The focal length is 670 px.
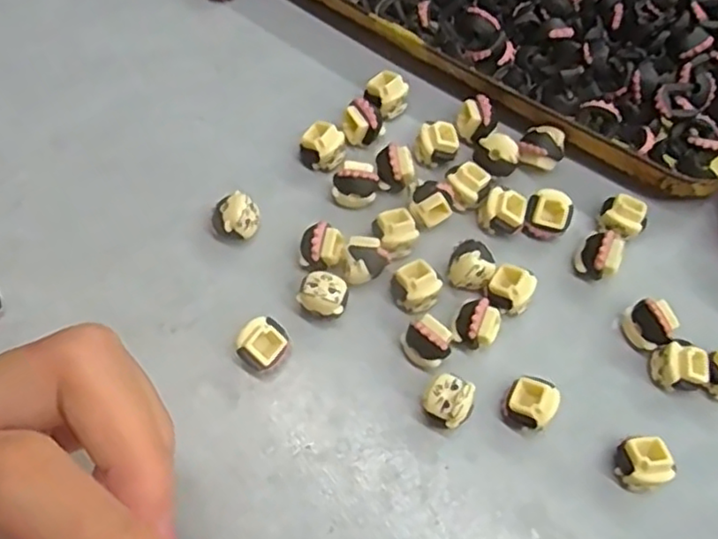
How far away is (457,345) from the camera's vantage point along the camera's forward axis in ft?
0.742

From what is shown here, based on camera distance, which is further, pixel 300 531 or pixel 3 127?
pixel 3 127

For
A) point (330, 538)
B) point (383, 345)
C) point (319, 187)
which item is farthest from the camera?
point (319, 187)

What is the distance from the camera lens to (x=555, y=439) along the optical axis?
219mm

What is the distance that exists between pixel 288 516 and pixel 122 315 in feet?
0.284

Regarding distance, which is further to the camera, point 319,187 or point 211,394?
point 319,187

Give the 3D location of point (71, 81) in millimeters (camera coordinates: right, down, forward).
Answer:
(-112, -73, 262)

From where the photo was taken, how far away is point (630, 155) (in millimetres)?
246

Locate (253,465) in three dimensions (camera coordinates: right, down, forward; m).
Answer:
(-0.033, 0.061, 0.210)

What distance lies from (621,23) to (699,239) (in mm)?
93

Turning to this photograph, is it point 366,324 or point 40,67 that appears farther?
point 40,67

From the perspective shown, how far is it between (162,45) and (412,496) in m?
0.200

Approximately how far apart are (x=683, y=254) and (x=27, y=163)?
0.804 feet

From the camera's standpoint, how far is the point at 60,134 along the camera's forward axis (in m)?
0.254

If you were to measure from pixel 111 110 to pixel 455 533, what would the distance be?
7.74 inches

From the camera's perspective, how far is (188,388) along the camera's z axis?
21.8 centimetres

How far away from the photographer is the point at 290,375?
22.2 centimetres

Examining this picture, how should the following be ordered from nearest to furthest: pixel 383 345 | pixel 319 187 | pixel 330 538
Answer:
1. pixel 330 538
2. pixel 383 345
3. pixel 319 187

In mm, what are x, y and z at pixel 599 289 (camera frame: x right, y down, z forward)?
(86, 7, 241)

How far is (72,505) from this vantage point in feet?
0.373

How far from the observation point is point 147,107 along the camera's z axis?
0.856ft

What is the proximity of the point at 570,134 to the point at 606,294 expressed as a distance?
62mm

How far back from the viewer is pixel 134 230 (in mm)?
241
